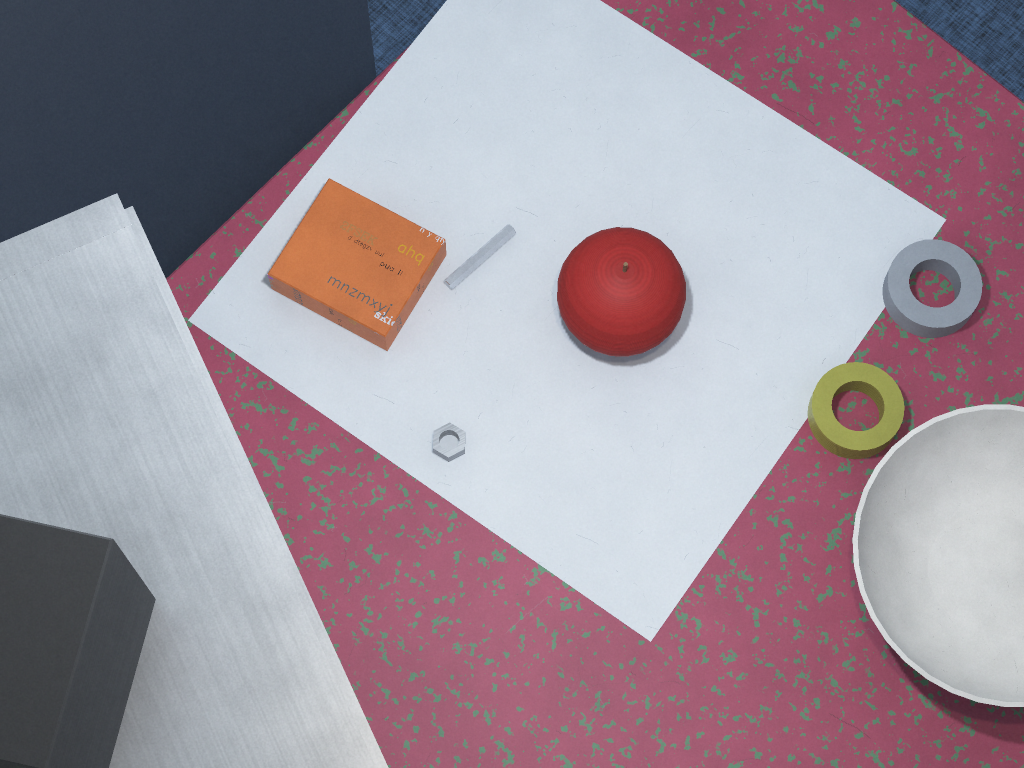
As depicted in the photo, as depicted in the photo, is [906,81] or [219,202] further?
[219,202]

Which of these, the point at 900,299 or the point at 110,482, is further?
the point at 900,299

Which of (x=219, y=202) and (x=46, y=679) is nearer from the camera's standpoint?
(x=46, y=679)

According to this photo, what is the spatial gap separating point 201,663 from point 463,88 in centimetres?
66.5

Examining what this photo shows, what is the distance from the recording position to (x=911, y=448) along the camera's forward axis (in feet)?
4.134

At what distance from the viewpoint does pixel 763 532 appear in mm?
1286

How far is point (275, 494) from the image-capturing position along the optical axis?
1.292 m

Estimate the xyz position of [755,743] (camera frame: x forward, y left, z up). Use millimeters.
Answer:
(1247, -142, -210)

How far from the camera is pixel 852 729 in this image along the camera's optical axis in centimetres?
124.9

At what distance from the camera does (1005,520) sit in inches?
50.60

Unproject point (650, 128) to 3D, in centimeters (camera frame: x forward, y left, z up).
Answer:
(136.8, -8.9, 16.4)

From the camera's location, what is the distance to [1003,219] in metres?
1.351

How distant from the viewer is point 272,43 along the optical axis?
2.076 m

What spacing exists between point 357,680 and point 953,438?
0.381m

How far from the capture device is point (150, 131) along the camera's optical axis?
6.554 ft

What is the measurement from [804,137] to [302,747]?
709 mm

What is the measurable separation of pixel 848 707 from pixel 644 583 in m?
0.140

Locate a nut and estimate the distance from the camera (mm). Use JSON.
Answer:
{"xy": [449, 431], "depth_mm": 1297}
